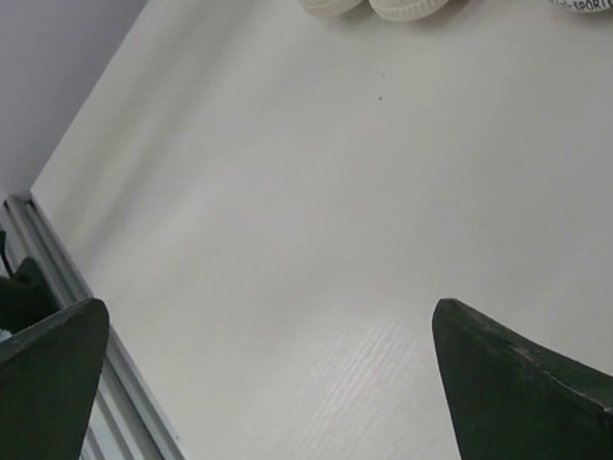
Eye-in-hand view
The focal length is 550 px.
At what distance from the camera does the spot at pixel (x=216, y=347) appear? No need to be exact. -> 0.47 m
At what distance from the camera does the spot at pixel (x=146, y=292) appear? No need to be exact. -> 0.56 m
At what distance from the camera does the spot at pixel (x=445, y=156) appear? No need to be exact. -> 0.40 m
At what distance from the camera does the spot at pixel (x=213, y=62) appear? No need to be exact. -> 0.65 m
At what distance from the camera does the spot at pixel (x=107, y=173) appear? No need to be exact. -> 0.71 m
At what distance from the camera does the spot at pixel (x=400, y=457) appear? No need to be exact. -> 0.34 m
